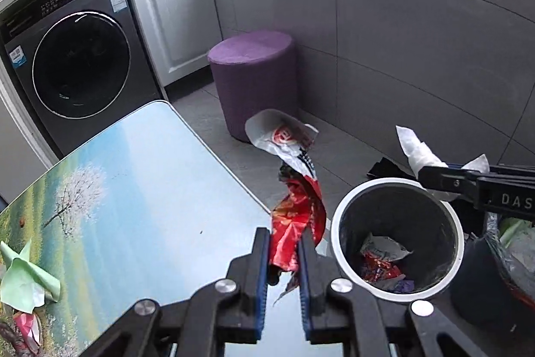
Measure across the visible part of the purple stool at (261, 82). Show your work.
Physical size ~ 28.3 cm
Edge pixels: (218, 95), (296, 73)
Apparent size = sqrt((296 - 218)**2 + (95 - 73)**2) = 81 px
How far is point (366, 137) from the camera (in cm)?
92.5
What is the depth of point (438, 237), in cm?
45.0
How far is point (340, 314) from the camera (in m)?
0.067
